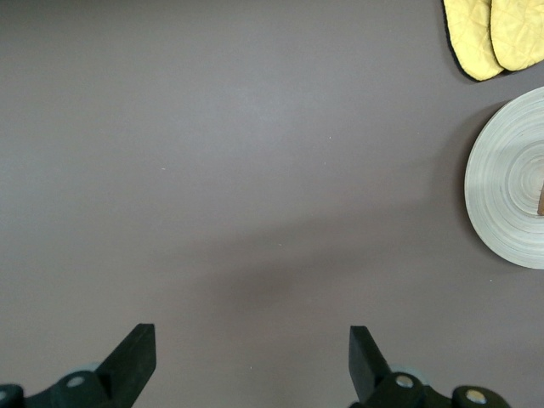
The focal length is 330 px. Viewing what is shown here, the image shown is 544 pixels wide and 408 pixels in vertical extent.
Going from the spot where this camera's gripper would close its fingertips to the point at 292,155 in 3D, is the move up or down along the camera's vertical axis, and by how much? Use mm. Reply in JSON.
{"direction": "up", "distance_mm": 147}

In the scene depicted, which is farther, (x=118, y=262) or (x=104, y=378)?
(x=118, y=262)

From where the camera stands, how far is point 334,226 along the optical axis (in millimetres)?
561

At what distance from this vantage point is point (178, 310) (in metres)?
0.579

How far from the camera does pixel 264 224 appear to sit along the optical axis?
0.558 meters

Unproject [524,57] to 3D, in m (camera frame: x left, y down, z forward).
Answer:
(-0.390, -0.235, 0.511)

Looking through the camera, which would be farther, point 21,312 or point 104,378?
point 21,312

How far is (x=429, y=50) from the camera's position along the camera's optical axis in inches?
20.61

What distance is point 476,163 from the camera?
1.750ft

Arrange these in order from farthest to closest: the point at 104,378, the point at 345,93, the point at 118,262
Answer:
1. the point at 118,262
2. the point at 345,93
3. the point at 104,378

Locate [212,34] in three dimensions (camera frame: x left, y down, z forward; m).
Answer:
(0.099, -0.273, 0.516)

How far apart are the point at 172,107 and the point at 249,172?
0.163m

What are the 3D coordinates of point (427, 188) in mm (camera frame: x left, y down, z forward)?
(-258, -33, 556)

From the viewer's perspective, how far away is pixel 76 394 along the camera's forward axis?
9.7cm

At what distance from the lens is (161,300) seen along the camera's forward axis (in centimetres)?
57.6

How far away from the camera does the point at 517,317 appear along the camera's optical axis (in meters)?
0.591

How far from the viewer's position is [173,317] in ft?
1.905

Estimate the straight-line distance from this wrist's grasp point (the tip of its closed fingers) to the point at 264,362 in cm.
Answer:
48.4

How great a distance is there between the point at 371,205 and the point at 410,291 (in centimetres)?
17.2

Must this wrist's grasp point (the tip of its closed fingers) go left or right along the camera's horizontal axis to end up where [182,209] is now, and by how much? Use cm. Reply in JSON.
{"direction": "left", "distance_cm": 14.5}

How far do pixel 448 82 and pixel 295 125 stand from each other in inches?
10.16

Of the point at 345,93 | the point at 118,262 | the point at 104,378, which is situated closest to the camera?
the point at 104,378

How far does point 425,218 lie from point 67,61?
25.24 inches

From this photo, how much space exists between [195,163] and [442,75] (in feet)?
1.402

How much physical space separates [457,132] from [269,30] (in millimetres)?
349

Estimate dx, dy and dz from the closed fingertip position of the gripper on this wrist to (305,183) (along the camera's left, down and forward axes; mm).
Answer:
(-62, -103, 386)
